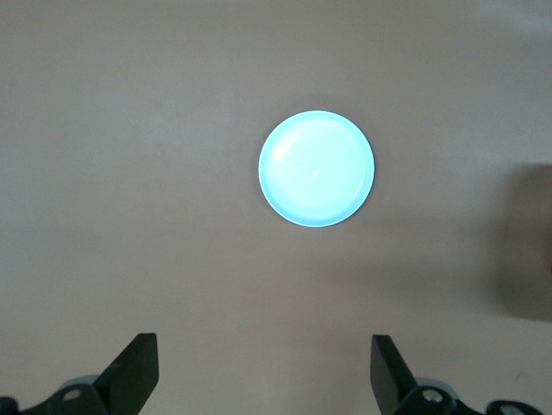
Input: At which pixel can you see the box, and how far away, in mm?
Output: I'd need a view that shows the box, and this one doesn't.
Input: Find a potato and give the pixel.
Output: I don't see any potato in this image.
